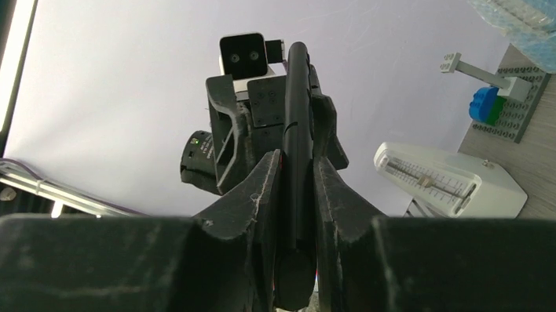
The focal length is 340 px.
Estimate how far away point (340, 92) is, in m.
0.74
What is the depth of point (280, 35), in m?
0.72
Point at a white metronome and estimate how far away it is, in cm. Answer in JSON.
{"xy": [464, 186], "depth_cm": 48.4}
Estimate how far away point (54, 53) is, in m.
0.73
